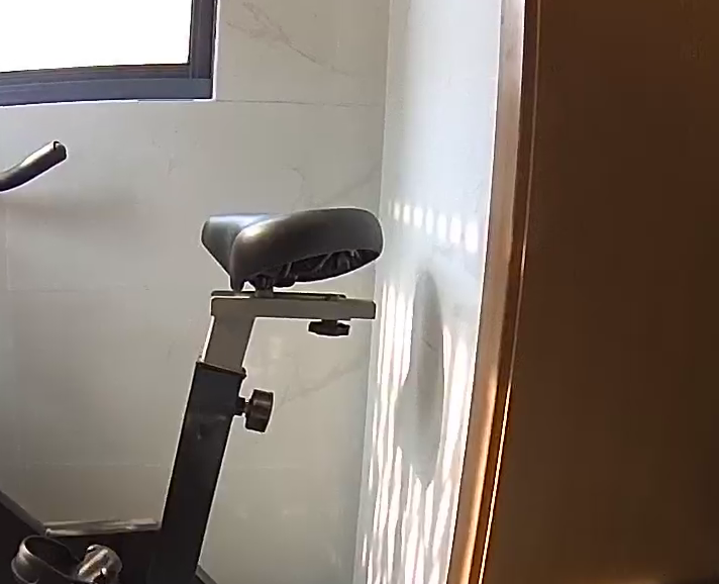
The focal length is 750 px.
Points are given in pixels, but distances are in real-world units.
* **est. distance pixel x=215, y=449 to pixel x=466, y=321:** 14.9 inches.
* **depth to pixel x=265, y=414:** 36.7 inches.
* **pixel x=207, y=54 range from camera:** 48.8 inches.
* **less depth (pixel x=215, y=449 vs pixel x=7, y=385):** Pixel x=215, y=449.
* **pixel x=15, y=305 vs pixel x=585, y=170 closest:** Pixel x=585, y=170.
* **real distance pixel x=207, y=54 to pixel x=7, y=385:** 25.6 inches.
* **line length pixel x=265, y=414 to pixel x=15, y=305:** 19.6 inches.
